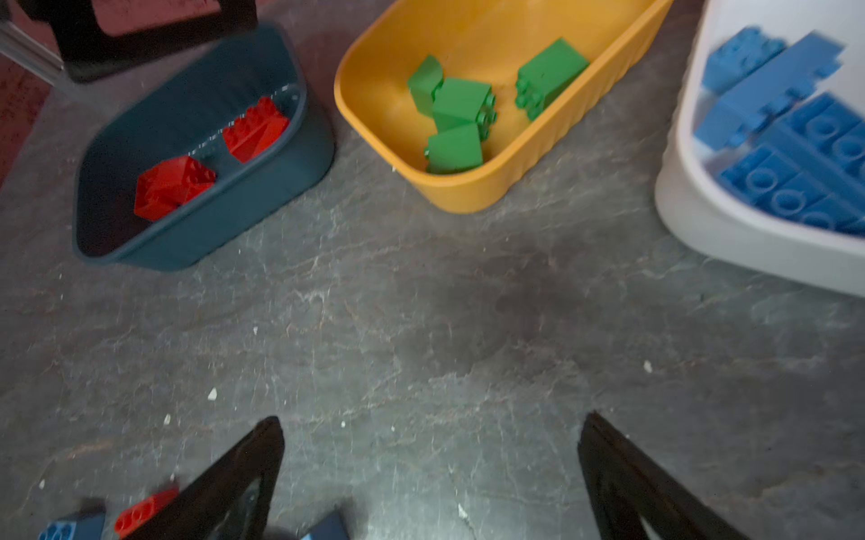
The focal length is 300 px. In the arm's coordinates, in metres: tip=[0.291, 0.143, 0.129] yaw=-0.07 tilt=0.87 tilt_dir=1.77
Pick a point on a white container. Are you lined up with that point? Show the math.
White container: at (713, 222)
Going straight down, the gripper lands at: (479, 408)
Gap right in the image ~ 0.131 m
Gap up in the image ~ 0.085 m
Image right, in the arm's axes = (cos(yaw), sin(yaw)) = (cos(-0.07), sin(-0.07)) = (0.998, -0.070)
Image up, in the arm's axes = (-sin(yaw), cos(yaw)) = (0.070, 0.998)
Move = gap right * image right + gap up * image up = 0.131 * (0.998, -0.070) + 0.085 * (0.070, 0.998) = (0.137, 0.076) m
Goal = tip + move = (0.291, 0.143) + (0.137, 0.076) = (0.428, 0.219) m
Distance to move = sqrt(0.137**2 + 0.076**2) = 0.157 m
Lined up (within 0.02 m)? 0.157 >= 0.02, so no
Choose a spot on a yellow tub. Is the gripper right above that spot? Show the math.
Yellow tub: at (482, 36)
Going straight down, the gripper lands at: (479, 408)
Gap right in the image ~ 0.026 m
Gap up in the image ~ 0.303 m
Image right, in the arm's axes = (cos(yaw), sin(yaw)) = (cos(-0.07), sin(-0.07)) = (0.998, -0.070)
Image up, in the arm's axes = (-sin(yaw), cos(yaw)) = (0.070, 0.998)
Move = gap right * image right + gap up * image up = 0.026 * (0.998, -0.070) + 0.303 * (0.070, 0.998) = (0.047, 0.301) m
Goal = tip + move = (0.291, 0.143) + (0.047, 0.301) = (0.338, 0.444) m
Distance to move = sqrt(0.047**2 + 0.301**2) = 0.305 m
Lined up (within 0.02 m)? 0.305 >= 0.02, so no
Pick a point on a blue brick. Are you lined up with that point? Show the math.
Blue brick: at (749, 49)
Going straight down, the gripper lands at: (479, 408)
Gap right in the image ~ 0.192 m
Gap up in the image ~ 0.202 m
Image right, in the arm's axes = (cos(yaw), sin(yaw)) = (cos(-0.07), sin(-0.07)) = (0.998, -0.070)
Image up, in the arm's axes = (-sin(yaw), cos(yaw)) = (0.070, 0.998)
Move = gap right * image right + gap up * image up = 0.192 * (0.998, -0.070) + 0.202 * (0.070, 0.998) = (0.206, 0.188) m
Goal = tip + move = (0.291, 0.143) + (0.206, 0.188) = (0.497, 0.331) m
Distance to move = sqrt(0.206**2 + 0.188**2) = 0.279 m
Lined up (within 0.02 m)? 0.279 >= 0.02, so no
